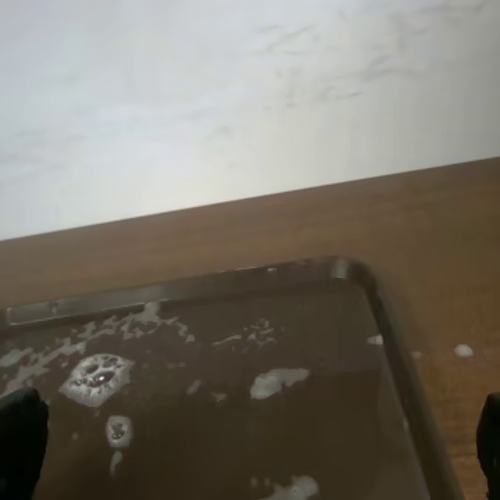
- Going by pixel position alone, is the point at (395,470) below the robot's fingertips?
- Yes.
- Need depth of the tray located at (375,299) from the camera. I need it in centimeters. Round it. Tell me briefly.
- The depth is 38 centimetres.
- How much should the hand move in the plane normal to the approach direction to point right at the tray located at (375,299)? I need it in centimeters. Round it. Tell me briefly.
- It's 9 centimetres right and 12 centimetres down.
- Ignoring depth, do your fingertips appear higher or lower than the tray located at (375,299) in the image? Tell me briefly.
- The fingertips are lower in the image.
